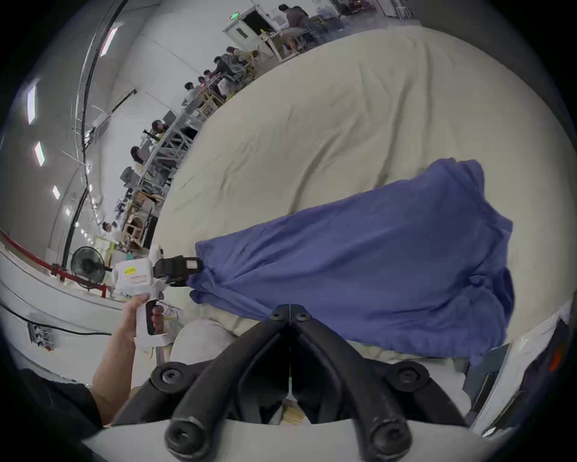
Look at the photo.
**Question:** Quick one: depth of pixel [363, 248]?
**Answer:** roughly 7.6 inches

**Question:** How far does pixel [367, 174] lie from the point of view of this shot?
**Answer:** roughly 8.9 inches

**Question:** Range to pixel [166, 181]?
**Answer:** roughly 90.9 inches

